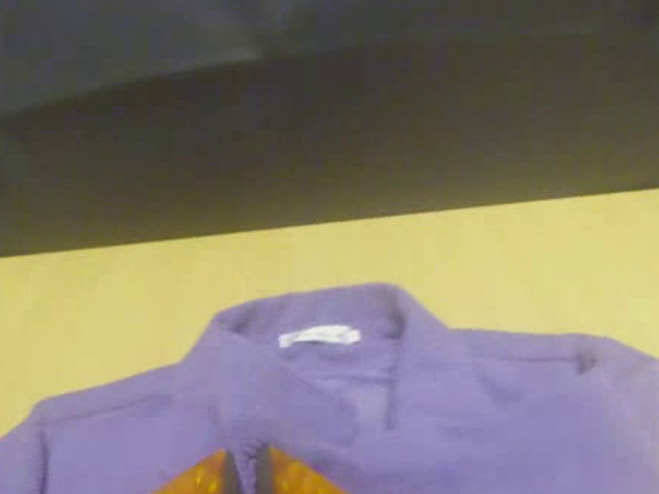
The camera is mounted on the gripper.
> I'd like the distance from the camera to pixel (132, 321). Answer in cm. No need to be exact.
38 cm
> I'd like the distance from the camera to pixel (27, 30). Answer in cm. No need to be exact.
35 cm
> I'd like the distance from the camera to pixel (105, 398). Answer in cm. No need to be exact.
29 cm
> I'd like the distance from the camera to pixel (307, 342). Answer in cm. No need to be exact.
33 cm
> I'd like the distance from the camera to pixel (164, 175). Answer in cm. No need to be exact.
45 cm
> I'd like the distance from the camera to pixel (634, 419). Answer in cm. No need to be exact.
22 cm
